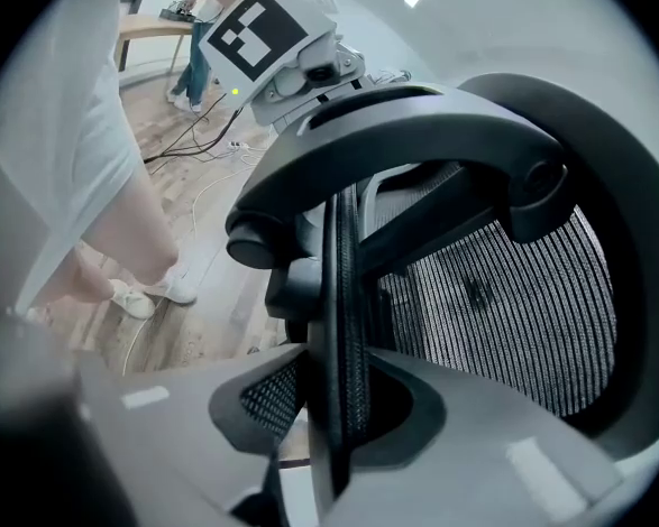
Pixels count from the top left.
- camera distance difference the spot at pixel x=235, y=293 vs the spot at pixel x=179, y=295: 23cm
- camera distance difference the spot at pixel x=272, y=341 vs the spot at pixel x=328, y=269: 95cm
- camera distance difference the spot at pixel x=192, y=231 vs the spot at pixel x=199, y=338: 17cm
- range to the spot at pixel x=194, y=320: 80cm
- dist the spot at pixel x=192, y=231 to the spot at pixel x=235, y=293: 51cm
- real distance the spot at pixel x=179, y=295 to the spot at pixel x=199, y=338: 27cm
- straight-line distance the spot at pixel x=272, y=341 to the spot at pixel x=328, y=269: 115cm
